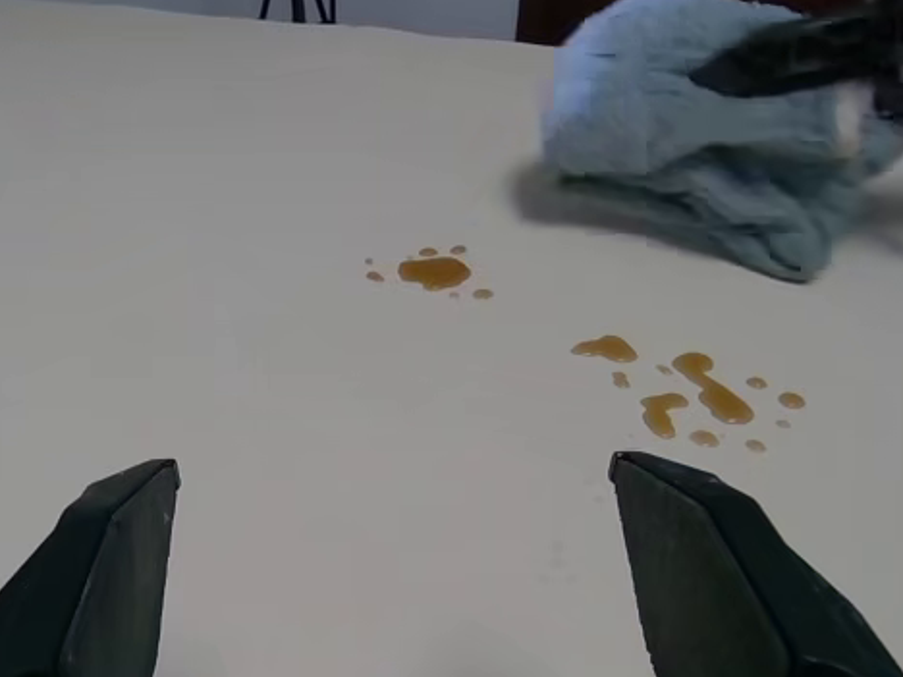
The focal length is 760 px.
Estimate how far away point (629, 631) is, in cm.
19.8
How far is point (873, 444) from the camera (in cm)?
25.7
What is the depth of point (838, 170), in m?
0.360
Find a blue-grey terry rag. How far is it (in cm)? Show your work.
Location: (755, 180)
Edges: (562, 48), (863, 183)
Size in the image = sqrt((863 - 562)^2 + (183 - 48)^2) = 330 px
Actual size ≈ 16.1 cm
Distance from the camera = focal length * actual size / size in the image = 760 * 16.1 / 330 = 37.1 cm
